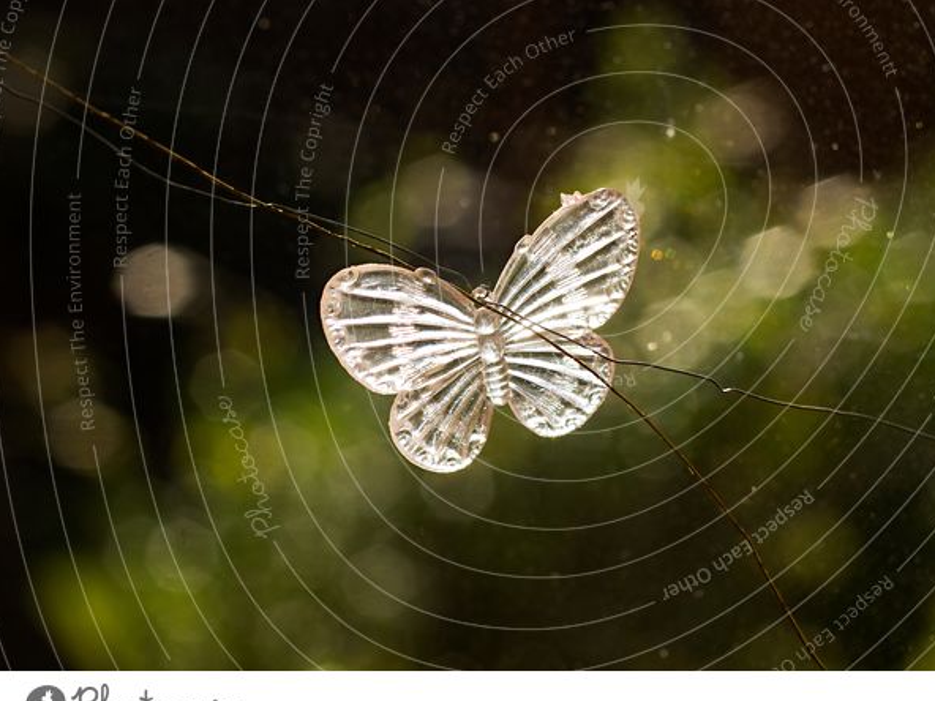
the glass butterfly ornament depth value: 0.203 meters
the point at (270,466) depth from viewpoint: 0.208 meters
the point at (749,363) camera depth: 0.213 meters
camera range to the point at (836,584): 0.216 meters
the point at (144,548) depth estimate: 0.208 meters
